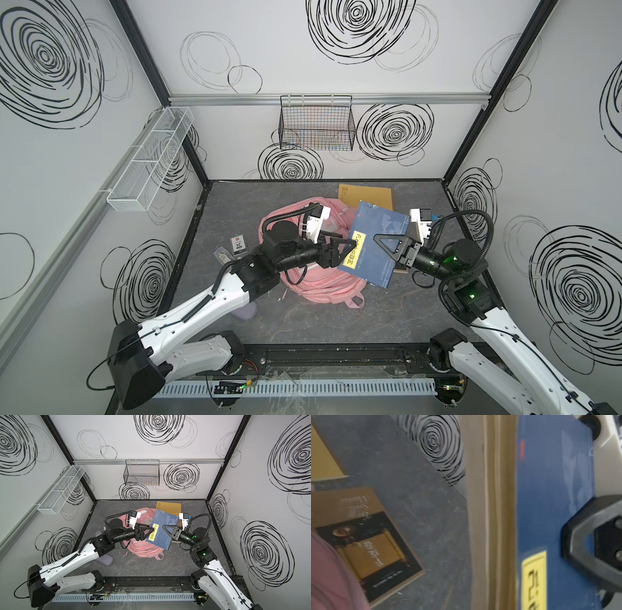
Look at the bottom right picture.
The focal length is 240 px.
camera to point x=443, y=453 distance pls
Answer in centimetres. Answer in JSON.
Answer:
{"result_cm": 77.4}
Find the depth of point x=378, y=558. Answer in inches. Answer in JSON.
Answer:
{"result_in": 17.1}
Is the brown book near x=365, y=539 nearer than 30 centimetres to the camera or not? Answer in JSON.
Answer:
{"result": false}
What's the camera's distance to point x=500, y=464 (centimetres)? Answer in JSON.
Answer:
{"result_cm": 9.8}
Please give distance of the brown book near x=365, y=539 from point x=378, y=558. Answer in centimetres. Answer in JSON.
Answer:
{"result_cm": 4.0}
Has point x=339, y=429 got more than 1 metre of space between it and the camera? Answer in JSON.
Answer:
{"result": false}
